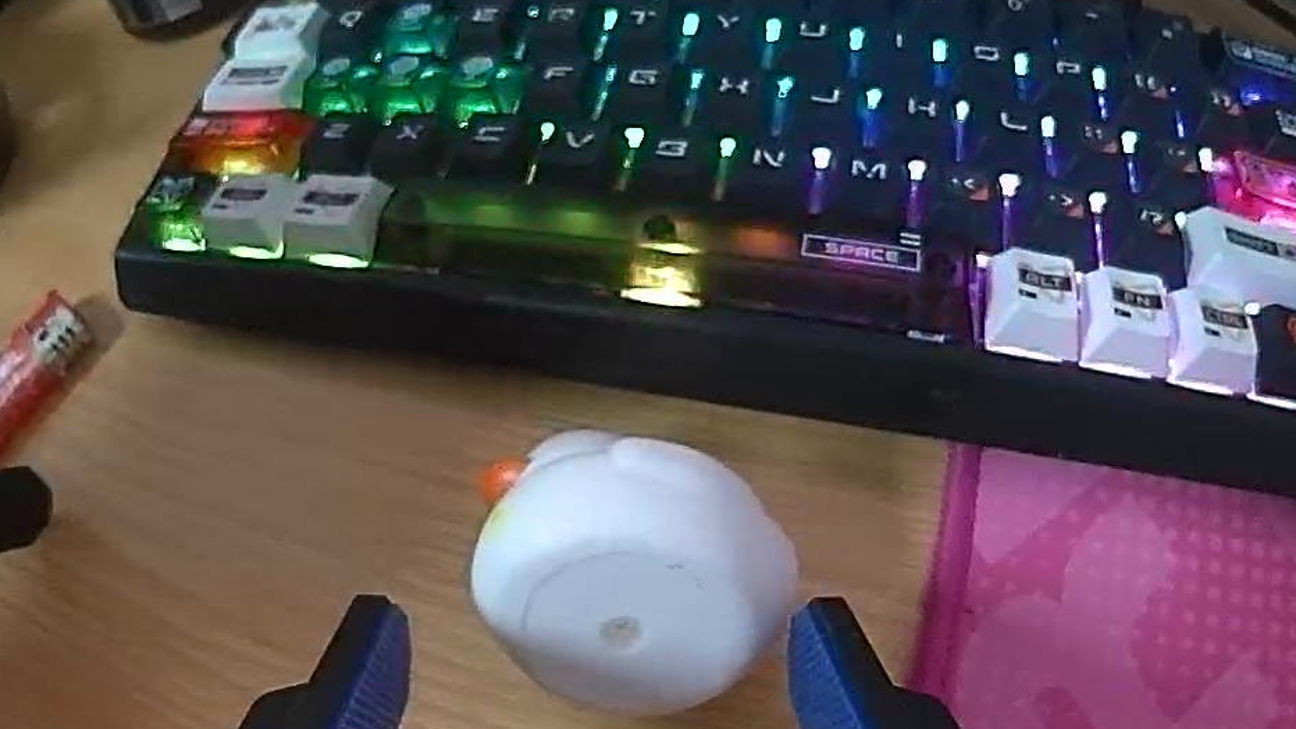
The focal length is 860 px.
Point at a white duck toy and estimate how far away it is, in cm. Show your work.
Location: (632, 566)
Edge pixels: (478, 544), (790, 605)
Size in the image = √((790 - 478)² + (605 - 544)²) = 318 px
Actual size ≈ 4.3 cm
Depth = focal length × actual size / size in the image = 860 × 4.3 / 318 = 11.6 cm
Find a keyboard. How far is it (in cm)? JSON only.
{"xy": [940, 202], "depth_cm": 14.4}
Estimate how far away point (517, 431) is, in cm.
16.5
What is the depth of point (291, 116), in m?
0.19
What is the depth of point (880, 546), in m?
0.14
